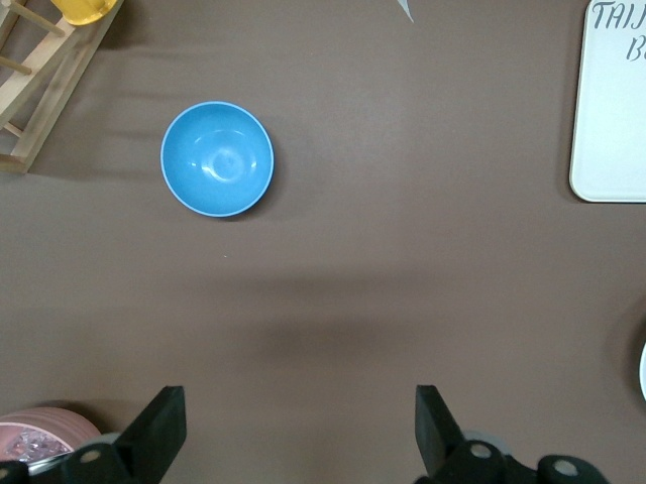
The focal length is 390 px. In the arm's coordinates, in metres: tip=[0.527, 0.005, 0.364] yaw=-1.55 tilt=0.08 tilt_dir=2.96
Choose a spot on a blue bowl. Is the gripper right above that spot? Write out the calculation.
Blue bowl: pixel (216, 146)
Spot straight below the gripper: (323, 246)
Error right in the image ~ -0.132 m
Error up in the image ~ 0.134 m
Image right, in the arm's axes = (cos(yaw), sin(yaw)) = (cos(-1.55), sin(-1.55)) = (0.021, -1.000)
Image up, in the arm's axes = (-sin(yaw), cos(yaw)) = (1.000, 0.021)
Move = error right * image right + error up * image up = -0.132 * (0.021, -1.000) + 0.134 * (1.000, 0.021) = (0.131, 0.135) m
Target = tip + move = (0.527, 0.005) + (0.131, 0.135) = (0.658, 0.140) m
Distance to move = sqrt(0.131**2 + 0.135**2) = 0.188 m
Lined up (within 0.02 m)? 0.188 >= 0.02, so no
